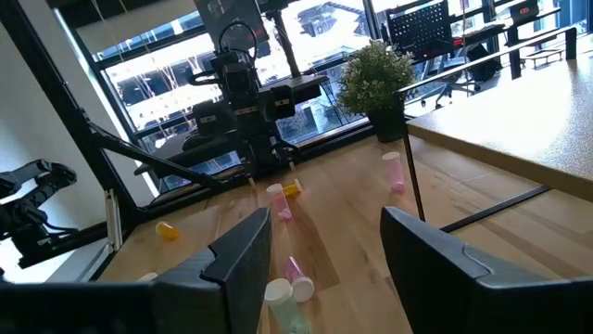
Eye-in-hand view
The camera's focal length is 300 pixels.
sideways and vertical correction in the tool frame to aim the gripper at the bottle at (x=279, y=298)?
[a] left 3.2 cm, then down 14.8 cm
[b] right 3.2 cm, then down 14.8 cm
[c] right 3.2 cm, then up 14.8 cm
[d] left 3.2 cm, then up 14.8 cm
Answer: [a] left 3.2 cm, then down 14.8 cm
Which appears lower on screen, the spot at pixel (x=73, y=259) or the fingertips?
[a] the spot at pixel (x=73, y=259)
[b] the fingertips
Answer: [a] the spot at pixel (x=73, y=259)
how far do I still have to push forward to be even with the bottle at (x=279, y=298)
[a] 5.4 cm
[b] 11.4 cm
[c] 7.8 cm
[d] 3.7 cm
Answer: [b] 11.4 cm
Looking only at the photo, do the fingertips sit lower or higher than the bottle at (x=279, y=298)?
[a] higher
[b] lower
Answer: [a] higher
